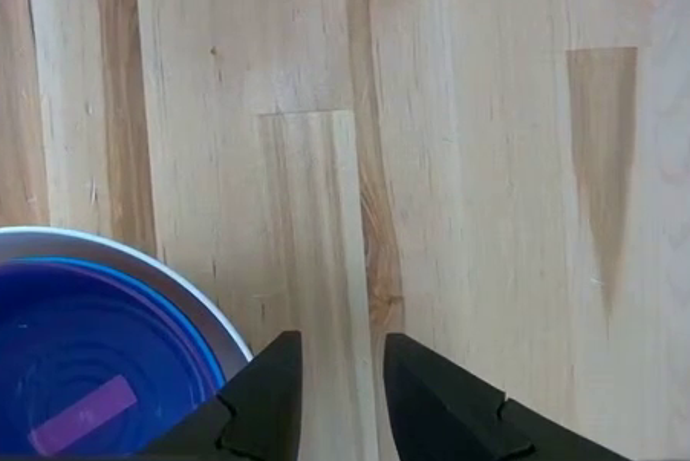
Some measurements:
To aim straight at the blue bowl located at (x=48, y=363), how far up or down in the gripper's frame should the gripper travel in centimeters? 4.3 down
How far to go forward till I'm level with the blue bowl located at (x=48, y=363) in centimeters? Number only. 7.5
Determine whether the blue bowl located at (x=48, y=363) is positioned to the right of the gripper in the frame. no
